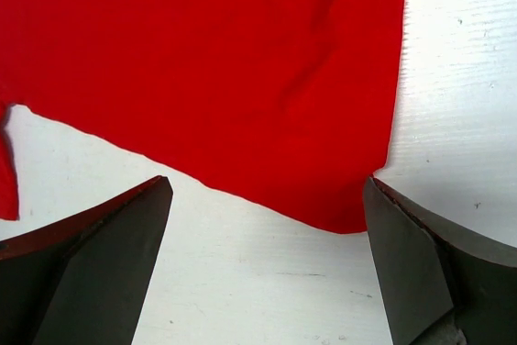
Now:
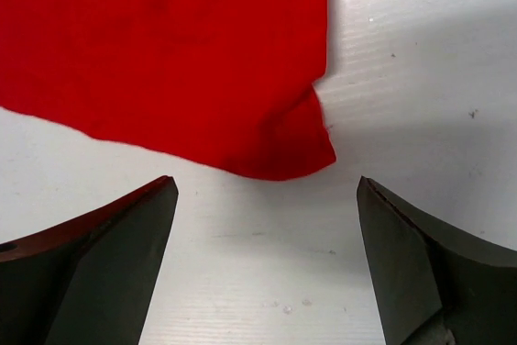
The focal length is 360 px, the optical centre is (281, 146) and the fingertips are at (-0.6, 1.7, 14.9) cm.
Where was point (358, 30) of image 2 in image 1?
[407, 142]
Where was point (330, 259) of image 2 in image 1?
[367, 301]
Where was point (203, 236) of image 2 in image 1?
[270, 272]
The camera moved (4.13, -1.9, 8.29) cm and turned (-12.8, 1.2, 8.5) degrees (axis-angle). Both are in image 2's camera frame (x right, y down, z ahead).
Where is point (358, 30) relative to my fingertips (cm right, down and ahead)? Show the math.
Same point in image 1: (407, 142)
Lens distortion: small
Corrected for the turn = (407, 142) rotated by (12.8, -1.2, -8.5) degrees = (395, 42)
Shift in x = 395 − 358 = 37 px
Pixels from centre = 395 − 281 = 114 px
Depth = (focal length × move right − pixels from centre × move ahead) / shift = (360 × 4.13 − 114 × 8.29) / 37 = (1486.8 − 945.06) / 37 = 541.74 / 37 = 14.6 cm
Right of the camera = (x − centre x) × depth / focal length = (358 − 281) × 14.6 / 360 = 3.1 cm
Down from the camera = (y − centre y) × depth / focal length = (30 − 146) × 14.6 / 360 = -4.7 cm
Offset = (right, down, depth) − fingertips = (3.1, -4.7, 14.6) − (-0.6, 1.7, 14.9) = (3.7, -6.4, -0.3) cm
Between the fingers? no
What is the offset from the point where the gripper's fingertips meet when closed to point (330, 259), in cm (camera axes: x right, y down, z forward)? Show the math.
Same point in image 1: (367, 301)
Lens distortion: small
Corrected for the turn = (367, 301) rotated by (12.8, -1.2, -8.5) degrees = (369, 200)
Shift in y = 200 − 259 = -59 px
Pixels from centre = 200 − 146 = 54 px
Depth = (focal length × move down − pixels from centre × move ahead) / shift = (360 × (-1.9) − 54 × 8.29) / (-59) = (-684 − 447.66) / (-59) = -1131.66 / (-59) = 19.2 cm
Right of the camera = (x − centre x) × depth / focal length = (330 − 281) × 19.2 / 360 = 2.6 cm
Down from the camera = (y − centre y) × depth / focal length = (259 − 146) × 19.2 / 360 = 6.0 cm
Offset = (right, down, depth) − fingertips = (2.6, 6.0, 19.2) − (-0.6, 1.7, 14.9) = (3.2, 4.3, 4.3) cm
Between the fingers? no
